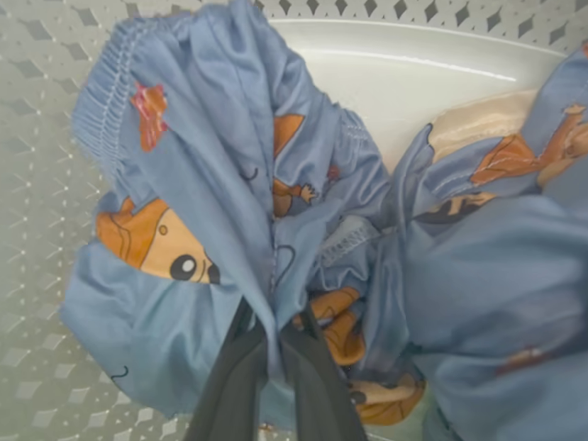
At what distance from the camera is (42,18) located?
6.06 inches

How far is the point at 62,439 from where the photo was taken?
11.5 cm

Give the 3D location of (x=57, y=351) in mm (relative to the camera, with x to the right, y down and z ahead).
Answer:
(-110, 61, 149)

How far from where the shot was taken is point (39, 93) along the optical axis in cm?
15.8

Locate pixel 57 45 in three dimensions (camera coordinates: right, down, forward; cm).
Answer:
(-11.0, -8.2, 15.6)

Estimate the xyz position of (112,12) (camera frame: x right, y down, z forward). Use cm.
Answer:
(-8.2, -9.4, 15.4)

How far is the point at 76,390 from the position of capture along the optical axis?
13.5 centimetres

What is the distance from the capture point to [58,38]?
0.511 ft

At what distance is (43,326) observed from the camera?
156mm

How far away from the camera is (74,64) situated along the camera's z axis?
15.8 cm

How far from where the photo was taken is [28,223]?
16.5 cm

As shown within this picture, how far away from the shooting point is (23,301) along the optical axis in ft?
0.52
